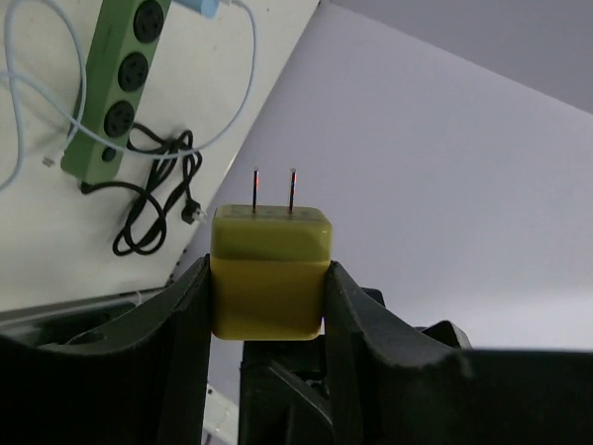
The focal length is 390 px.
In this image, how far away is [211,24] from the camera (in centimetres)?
47.0

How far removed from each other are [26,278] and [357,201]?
59.7 cm

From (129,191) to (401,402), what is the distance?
1.595 ft

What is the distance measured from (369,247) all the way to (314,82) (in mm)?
377

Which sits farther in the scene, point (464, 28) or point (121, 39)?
point (464, 28)

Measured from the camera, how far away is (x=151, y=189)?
50.6 cm

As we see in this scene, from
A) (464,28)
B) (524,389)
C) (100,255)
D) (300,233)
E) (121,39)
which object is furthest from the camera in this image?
(464,28)

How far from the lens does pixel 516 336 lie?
75.8cm

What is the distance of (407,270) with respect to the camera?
0.790m

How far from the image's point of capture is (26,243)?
36.2cm

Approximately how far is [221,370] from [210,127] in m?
0.507

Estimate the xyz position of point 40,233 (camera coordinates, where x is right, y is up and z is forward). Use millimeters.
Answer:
(-252, -11, 372)

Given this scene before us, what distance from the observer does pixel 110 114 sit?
0.339 m

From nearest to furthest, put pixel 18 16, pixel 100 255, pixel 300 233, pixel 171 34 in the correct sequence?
1. pixel 300 233
2. pixel 18 16
3. pixel 171 34
4. pixel 100 255

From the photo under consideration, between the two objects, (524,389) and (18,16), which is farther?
(18,16)

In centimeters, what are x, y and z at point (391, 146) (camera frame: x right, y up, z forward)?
(20.0, 16.0, 81.8)

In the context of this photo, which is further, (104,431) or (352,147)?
(352,147)

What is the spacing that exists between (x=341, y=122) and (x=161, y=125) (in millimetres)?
453

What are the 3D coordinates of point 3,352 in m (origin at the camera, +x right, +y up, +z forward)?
(-0.030, -0.013, 0.039)

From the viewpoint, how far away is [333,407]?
11.9cm

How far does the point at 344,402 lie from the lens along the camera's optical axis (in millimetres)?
99

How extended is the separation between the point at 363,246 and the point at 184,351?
726 mm

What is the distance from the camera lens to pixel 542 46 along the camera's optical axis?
2.184 feet
